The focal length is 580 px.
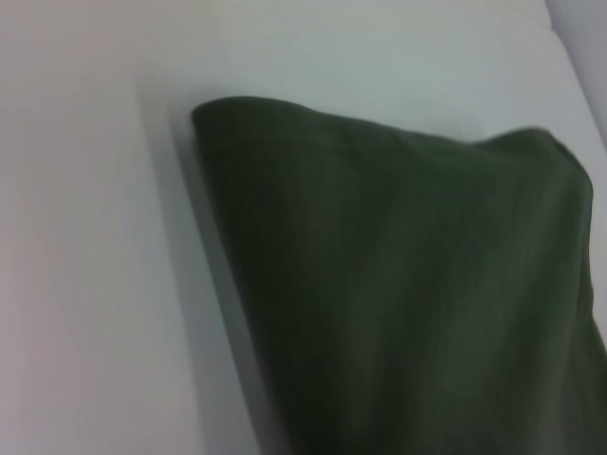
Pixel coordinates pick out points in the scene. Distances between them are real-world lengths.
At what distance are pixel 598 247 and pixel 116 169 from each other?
484 mm

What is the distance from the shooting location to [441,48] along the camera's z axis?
42.7 cm

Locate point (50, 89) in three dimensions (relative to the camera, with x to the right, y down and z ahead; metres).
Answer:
(-0.077, -0.045, 0.184)

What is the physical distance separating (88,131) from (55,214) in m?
0.032

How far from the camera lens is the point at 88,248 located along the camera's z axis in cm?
17.4

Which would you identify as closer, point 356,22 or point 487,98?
point 356,22

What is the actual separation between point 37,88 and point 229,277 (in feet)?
0.287

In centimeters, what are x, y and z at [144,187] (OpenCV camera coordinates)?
(-5.2, -1.5, 19.7)

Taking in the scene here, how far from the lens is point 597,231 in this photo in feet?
1.798

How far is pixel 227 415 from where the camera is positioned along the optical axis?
189 millimetres

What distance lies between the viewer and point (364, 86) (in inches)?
12.83

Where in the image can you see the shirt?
[409, 283]

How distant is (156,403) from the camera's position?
17.3 cm

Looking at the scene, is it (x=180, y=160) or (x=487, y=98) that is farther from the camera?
(x=487, y=98)

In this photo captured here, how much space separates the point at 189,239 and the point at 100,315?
0.145 ft

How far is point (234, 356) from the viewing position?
0.656ft

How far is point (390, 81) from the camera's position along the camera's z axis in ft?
1.152

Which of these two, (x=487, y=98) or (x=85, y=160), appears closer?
(x=85, y=160)
